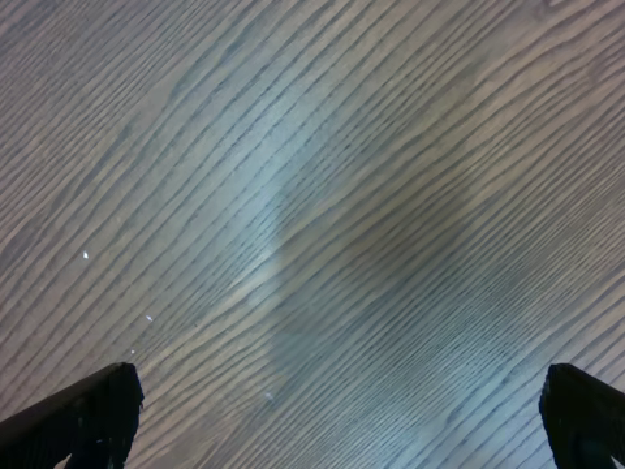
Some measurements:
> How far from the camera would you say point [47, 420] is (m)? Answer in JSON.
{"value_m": 0.070}
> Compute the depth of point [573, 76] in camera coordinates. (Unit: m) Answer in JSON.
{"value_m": 0.252}
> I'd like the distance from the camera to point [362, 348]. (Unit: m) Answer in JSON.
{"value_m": 0.281}
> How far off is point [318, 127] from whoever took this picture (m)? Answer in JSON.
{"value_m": 0.264}
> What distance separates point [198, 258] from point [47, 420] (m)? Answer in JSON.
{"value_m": 0.212}
